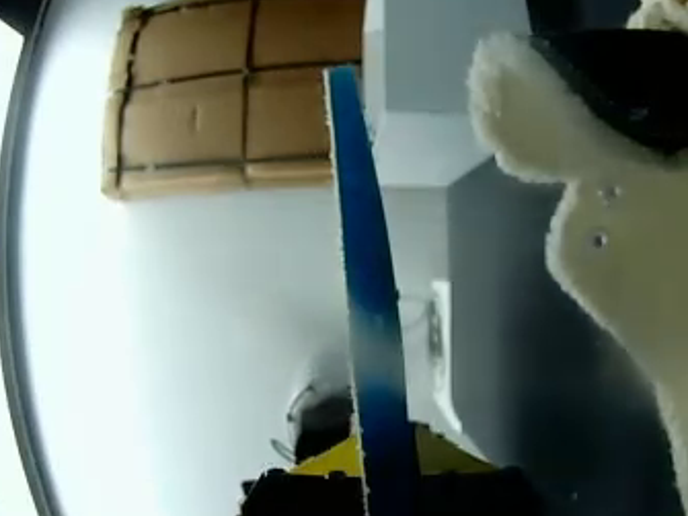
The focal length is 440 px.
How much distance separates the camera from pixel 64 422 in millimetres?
1635

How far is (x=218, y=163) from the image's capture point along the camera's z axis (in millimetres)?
1458

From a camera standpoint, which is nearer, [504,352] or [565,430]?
[565,430]

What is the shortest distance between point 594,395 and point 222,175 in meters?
1.395

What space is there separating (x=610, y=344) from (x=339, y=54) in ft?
4.680

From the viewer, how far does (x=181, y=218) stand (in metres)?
1.593

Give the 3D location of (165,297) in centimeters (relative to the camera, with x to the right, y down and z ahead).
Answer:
(-70.4, 14.6, 159.8)

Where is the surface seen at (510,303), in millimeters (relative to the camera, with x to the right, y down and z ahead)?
(176, 48, 436)

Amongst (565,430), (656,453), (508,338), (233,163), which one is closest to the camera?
(656,453)

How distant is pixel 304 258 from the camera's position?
1.569 metres

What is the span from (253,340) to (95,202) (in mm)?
902

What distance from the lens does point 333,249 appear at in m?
1.567

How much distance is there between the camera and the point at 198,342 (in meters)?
1.589

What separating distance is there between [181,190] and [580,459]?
1516 millimetres

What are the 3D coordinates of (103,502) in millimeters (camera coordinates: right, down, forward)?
(-1202, 1143, 1618)

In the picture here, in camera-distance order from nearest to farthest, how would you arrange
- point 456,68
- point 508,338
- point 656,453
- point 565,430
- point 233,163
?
point 656,453
point 565,430
point 456,68
point 508,338
point 233,163

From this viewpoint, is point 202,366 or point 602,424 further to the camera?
point 202,366

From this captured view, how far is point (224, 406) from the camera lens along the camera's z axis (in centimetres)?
158.1

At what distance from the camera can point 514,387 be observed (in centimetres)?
41.9

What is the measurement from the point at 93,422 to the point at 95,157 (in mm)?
1150

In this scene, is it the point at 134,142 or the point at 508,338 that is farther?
the point at 134,142

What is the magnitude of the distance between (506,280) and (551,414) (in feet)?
0.545

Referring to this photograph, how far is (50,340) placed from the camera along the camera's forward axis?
64.57 inches
